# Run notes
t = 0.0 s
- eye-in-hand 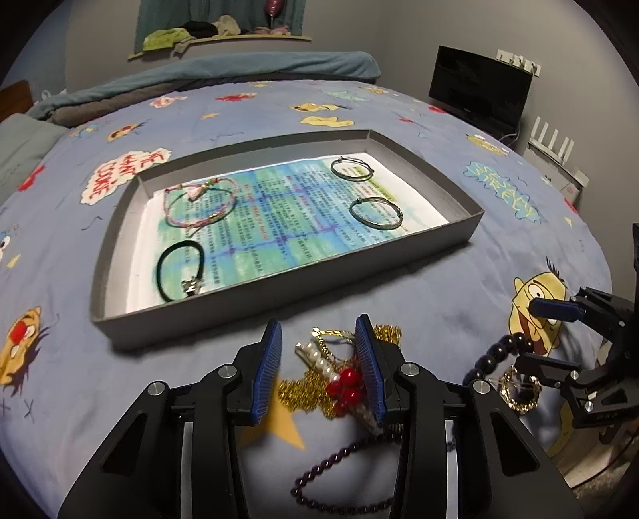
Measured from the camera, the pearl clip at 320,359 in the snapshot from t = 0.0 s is 12 cm away.
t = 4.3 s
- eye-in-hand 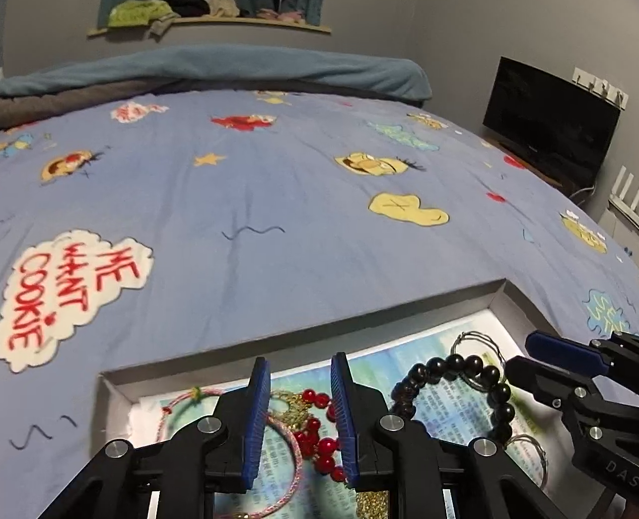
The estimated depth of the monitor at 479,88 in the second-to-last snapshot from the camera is 97 cm.
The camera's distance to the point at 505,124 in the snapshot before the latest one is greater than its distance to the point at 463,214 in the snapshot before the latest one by 74 cm.
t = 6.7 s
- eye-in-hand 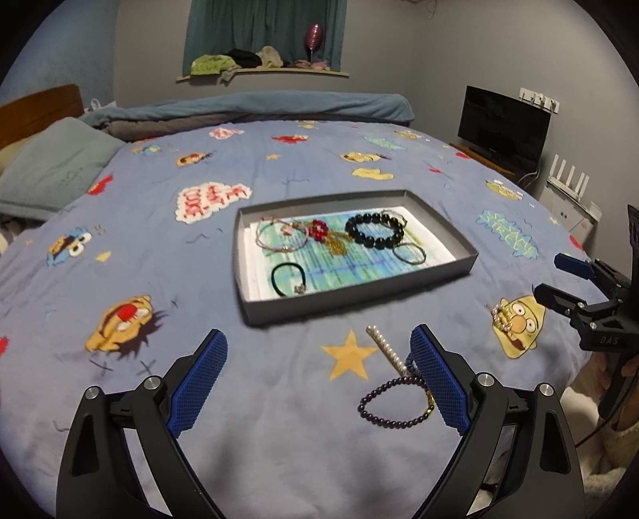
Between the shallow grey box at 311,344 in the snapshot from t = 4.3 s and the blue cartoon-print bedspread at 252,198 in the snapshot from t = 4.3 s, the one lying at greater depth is the blue cartoon-print bedspread.
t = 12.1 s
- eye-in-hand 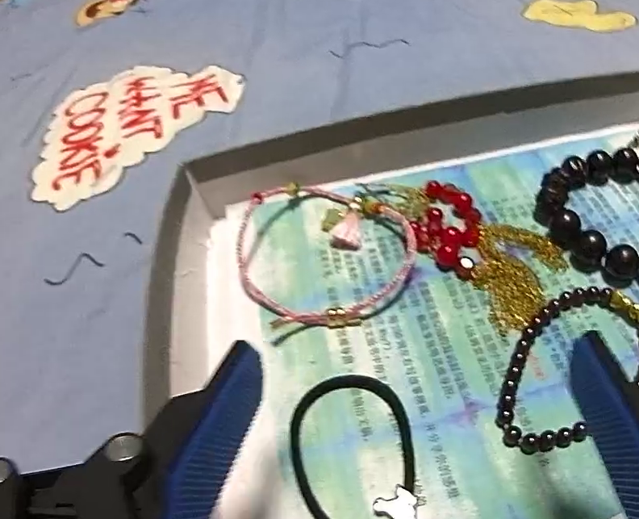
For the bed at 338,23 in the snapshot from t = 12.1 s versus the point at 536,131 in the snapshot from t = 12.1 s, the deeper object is the bed at 338,23 in the snapshot from t = 12.1 s.
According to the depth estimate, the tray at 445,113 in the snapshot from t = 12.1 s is 22 cm from the camera.
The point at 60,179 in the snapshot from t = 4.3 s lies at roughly 32 cm from the camera.
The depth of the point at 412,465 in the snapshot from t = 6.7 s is 14 cm.
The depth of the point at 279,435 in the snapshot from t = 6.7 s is 16 cm.
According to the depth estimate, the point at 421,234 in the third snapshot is 36 cm from the camera.
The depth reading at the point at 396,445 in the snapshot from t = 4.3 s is 6 cm.
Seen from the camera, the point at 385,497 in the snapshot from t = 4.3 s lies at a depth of 12 cm.
